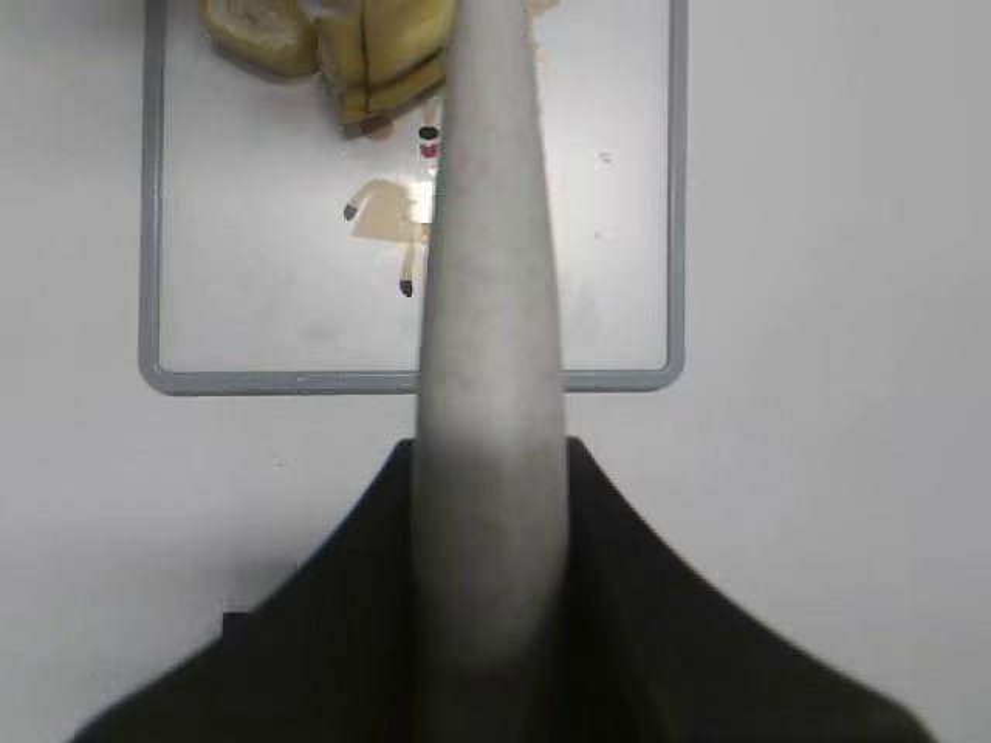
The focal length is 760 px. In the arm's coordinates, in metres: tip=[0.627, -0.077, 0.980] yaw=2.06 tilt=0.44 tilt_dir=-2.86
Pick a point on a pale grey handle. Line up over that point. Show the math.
Pale grey handle: at (490, 488)
Spot straight below the gripper: (491, 502)
Gap right in the picture ≈ -0.004 m
Gap up in the picture ≈ 0.009 m
Picture right, in the arm's axes = (cos(yaw), sin(yaw)) = (cos(2.06), sin(2.06)) = (-0.470, 0.883)
Picture up, in the arm's axes = (-sin(yaw), cos(yaw)) = (-0.883, -0.470)
Move = gap right × picture right + gap up × picture up = -0.004 × (-0.470, 0.883) + 0.009 × (-0.883, -0.470) = (-0.006, -0.008) m
Target = tip + move = (0.627, -0.077) + (-0.006, -0.008) = (0.621, -0.085) m
Length of the move = √((-0.006)² + (-0.008)²) = 0.010 m
Lined up to begin with (within 0.02 m)? 0.010 < 0.02, so yes
